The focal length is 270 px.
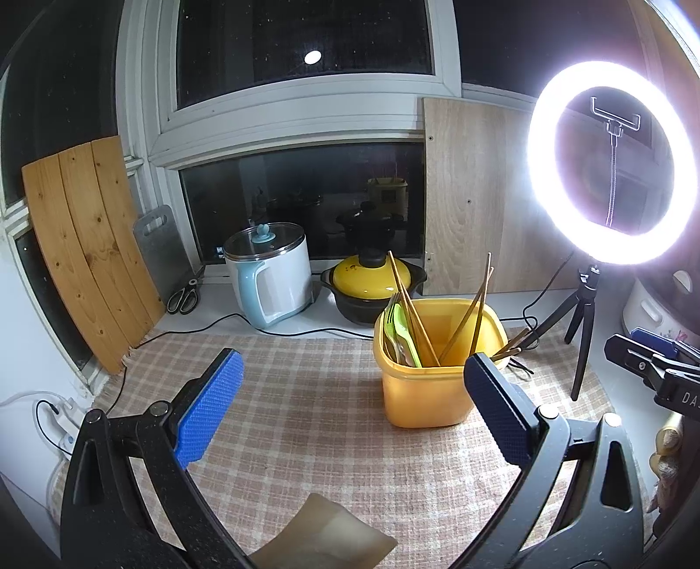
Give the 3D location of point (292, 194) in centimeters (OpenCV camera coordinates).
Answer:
(-13.9, -19.4, 60.3)

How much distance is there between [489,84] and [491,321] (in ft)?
1.70

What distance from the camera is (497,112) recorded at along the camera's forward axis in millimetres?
399

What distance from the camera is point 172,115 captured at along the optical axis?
1.452 ft

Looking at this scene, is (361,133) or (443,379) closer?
(443,379)

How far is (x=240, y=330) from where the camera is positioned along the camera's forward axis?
0.50 m

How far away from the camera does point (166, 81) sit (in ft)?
1.29

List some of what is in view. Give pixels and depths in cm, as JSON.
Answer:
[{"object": "yellow-lidded pot", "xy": [372, 285], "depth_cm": 45.6}, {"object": "checked mat", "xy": [306, 420], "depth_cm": 32.9}, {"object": "small tripod", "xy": [582, 315], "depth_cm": 31.6}, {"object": "green spoon", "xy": [402, 328], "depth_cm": 31.4}, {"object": "white kettle", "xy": [269, 280], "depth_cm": 46.2}, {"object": "yellow plastic holder", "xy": [431, 385], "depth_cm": 24.1}]

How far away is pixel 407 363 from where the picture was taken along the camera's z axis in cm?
31.5

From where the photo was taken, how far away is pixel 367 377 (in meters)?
0.39

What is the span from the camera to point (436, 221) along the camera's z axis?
505 mm

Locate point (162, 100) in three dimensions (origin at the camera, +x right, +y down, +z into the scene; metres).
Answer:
(-0.453, -0.422, 0.419)

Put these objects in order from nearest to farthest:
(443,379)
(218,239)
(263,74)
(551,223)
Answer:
(443,379), (263,74), (551,223), (218,239)

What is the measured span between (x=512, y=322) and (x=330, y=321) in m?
0.37

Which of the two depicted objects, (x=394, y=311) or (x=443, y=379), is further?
(x=394, y=311)

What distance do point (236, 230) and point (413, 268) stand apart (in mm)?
458

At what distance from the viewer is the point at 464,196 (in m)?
0.48

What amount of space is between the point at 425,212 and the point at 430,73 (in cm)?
30.0
